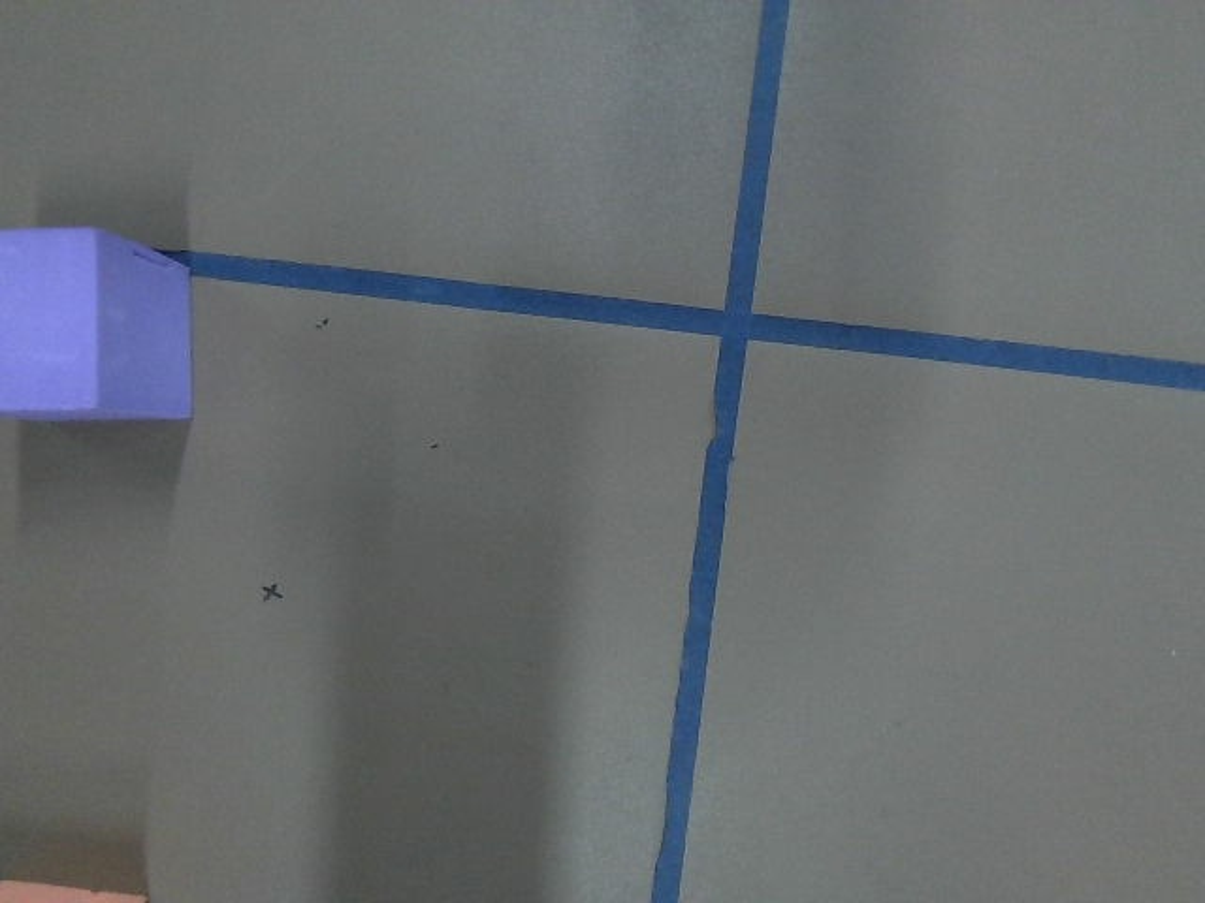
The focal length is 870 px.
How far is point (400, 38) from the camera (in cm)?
34.0
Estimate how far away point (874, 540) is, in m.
0.330
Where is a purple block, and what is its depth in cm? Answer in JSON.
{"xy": [85, 324], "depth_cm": 28.1}
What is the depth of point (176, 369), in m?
0.329
